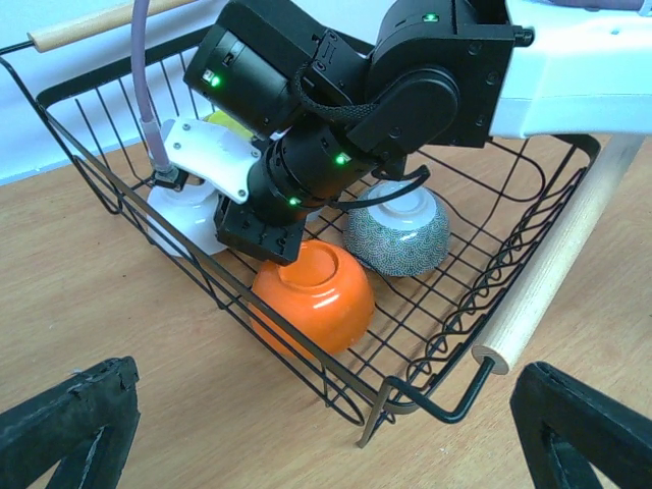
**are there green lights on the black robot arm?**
yes, several small green lights are lit on it.

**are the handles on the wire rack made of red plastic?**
no, light wood

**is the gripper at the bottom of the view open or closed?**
it's open, with its two fingers spread wide apart.

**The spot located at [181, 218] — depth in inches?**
15.0 in

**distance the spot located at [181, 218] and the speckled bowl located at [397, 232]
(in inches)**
8.2 in

